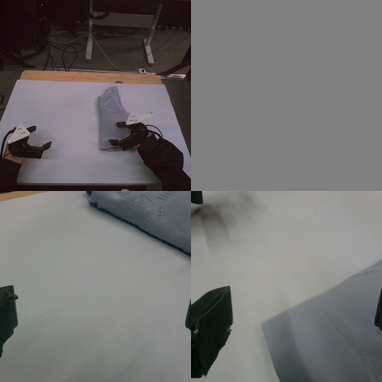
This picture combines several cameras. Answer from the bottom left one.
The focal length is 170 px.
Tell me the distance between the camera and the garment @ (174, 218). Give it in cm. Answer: about 26.9 cm
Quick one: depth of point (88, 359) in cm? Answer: about 14.3 cm
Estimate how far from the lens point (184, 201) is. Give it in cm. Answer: about 27.3 cm
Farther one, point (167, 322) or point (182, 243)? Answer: point (182, 243)
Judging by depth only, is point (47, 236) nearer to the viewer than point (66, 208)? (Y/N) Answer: Y
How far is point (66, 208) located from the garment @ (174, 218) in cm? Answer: about 20.1 cm
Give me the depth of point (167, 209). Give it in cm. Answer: about 27.6 cm
